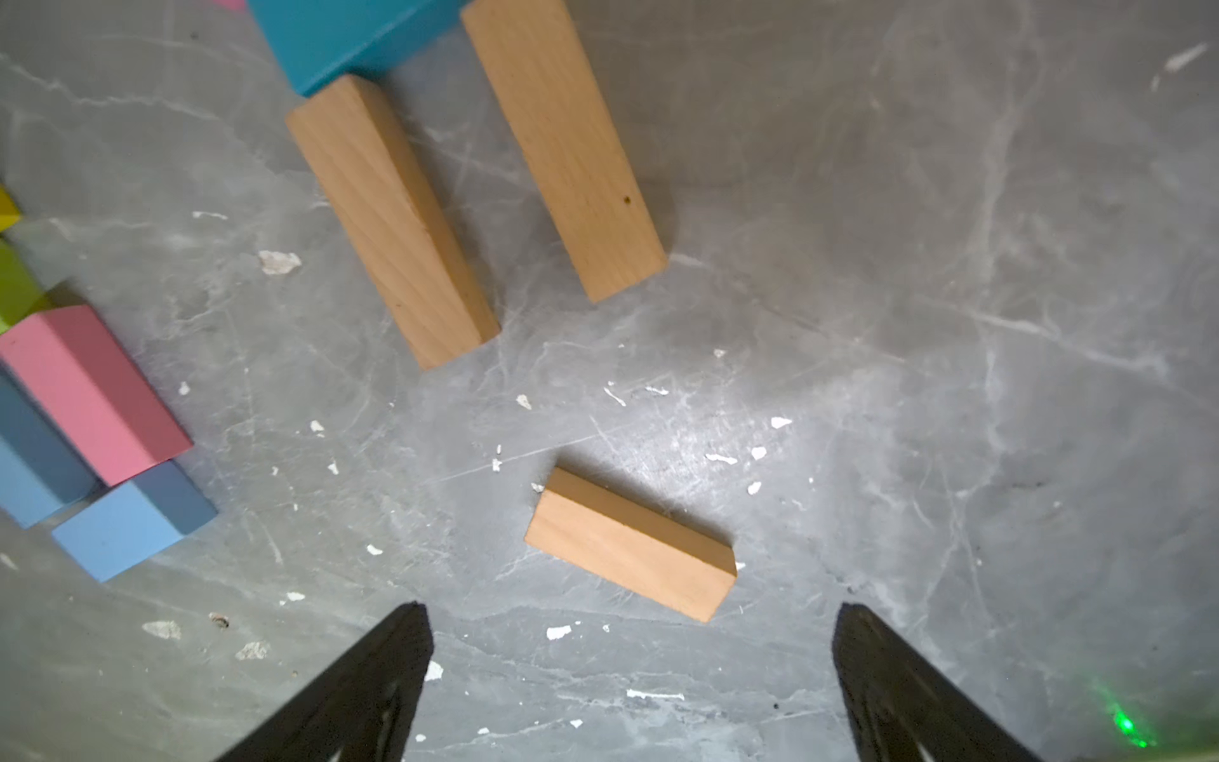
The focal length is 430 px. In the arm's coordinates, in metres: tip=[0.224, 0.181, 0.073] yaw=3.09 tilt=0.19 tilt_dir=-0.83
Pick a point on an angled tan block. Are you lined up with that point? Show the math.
Angled tan block: at (590, 528)
Spot straight below the gripper: (649, 466)
Offset right in the image ≈ -0.019 m
Offset up in the image ≈ -0.016 m
Image right, in the arm's axes = (cos(yaw), sin(yaw)) = (cos(3.09), sin(3.09)) = (-0.999, 0.052)
Image up, in the arm's axes = (-sin(yaw), cos(yaw)) = (-0.052, -0.999)
Move = offset right × image right + offset up × image up = -0.019 × (-0.999, 0.052) + (-0.016) × (-0.052, -0.999) = (0.020, 0.015) m
Goal = tip + move = (0.224, 0.181) + (0.020, 0.015) = (0.244, 0.196) m
Length of the move = √(0.020² + 0.015²) = 0.025 m
Lined up (within 0.02 m)? 0.025 ≥ 0.02, so no
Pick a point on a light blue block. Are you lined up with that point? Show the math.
Light blue block: at (154, 509)
Spot straight below the gripper: (649, 466)
Offset right in the image ≈ -0.198 m
Offset up in the image ≈ -0.023 m
Image right, in the arm's axes = (cos(yaw), sin(yaw)) = (cos(3.09), sin(3.09)) = (-0.999, 0.052)
Image up, in the arm's axes = (-sin(yaw), cos(yaw)) = (-0.052, -0.999)
Move = offset right × image right + offset up × image up = -0.198 × (-0.999, 0.052) + (-0.023) × (-0.052, -0.999) = (0.199, 0.013) m
Goal = tip + move = (0.224, 0.181) + (0.199, 0.013) = (0.423, 0.194) m
Length of the move = √(0.199² + 0.013²) = 0.199 m
Lined up (within 0.02 m)? 0.199 ≥ 0.02, so no
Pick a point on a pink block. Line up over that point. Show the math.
Pink block: at (137, 442)
Spot straight below the gripper: (649, 466)
Offset right in the image ≈ -0.196 m
Offset up in the image ≈ 0.005 m
Image right, in the arm's axes = (cos(yaw), sin(yaw)) = (cos(3.09), sin(3.09)) = (-0.999, 0.052)
Image up, in the arm's axes = (-sin(yaw), cos(yaw)) = (-0.052, -0.999)
Move = offset right × image right + offset up × image up = -0.196 × (-0.999, 0.052) + 0.005 × (-0.052, -0.999) = (0.196, -0.015) m
Goal = tip + move = (0.224, 0.181) + (0.196, -0.015) = (0.420, 0.166) m
Length of the move = √(0.196² + (-0.015)²) = 0.197 m
Lined up already (within 0.02 m)? 0.197 ≥ 0.02, so no
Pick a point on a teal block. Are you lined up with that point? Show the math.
Teal block: at (327, 38)
Spot straight below the gripper: (649, 466)
Offset right in the image ≈ -0.086 m
Offset up in the image ≈ 0.122 m
Image right, in the arm's axes = (cos(yaw), sin(yaw)) = (cos(3.09), sin(3.09)) = (-0.999, 0.052)
Image up, in the arm's axes = (-sin(yaw), cos(yaw)) = (-0.052, -0.999)
Move = offset right × image right + offset up × image up = -0.086 × (-0.999, 0.052) + 0.122 × (-0.052, -0.999) = (0.080, -0.126) m
Goal = tip + move = (0.224, 0.181) + (0.080, -0.126) = (0.304, 0.055) m
Length of the move = √(0.080² + (-0.126)²) = 0.149 m
Lined up (within 0.02 m)? 0.149 ≥ 0.02, so no
